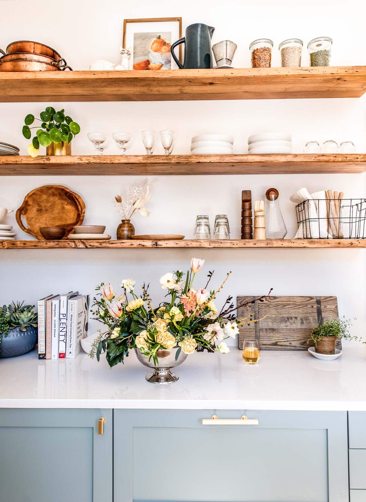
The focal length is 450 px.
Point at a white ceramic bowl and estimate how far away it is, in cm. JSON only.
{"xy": [269, 137], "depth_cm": 191.6}
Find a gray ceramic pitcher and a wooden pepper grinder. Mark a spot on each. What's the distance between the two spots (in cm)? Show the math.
Gray ceramic pitcher: pixel (196, 47), depth ≈ 190.5 cm
Wooden pepper grinder: pixel (246, 215), depth ≈ 202.4 cm
Difference in the image plane ≈ 74.0 cm
Depth difference = 202.4 - 190.5 = 11.9 cm
Straight-line distance = √(difference in the image plane² + depth difference²) = √(74.0² + 11.9²) = 75.0 cm
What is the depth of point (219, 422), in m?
1.53
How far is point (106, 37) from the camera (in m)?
2.17
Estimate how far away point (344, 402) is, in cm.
153.5
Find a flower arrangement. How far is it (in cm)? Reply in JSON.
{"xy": [164, 319], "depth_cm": 161.2}
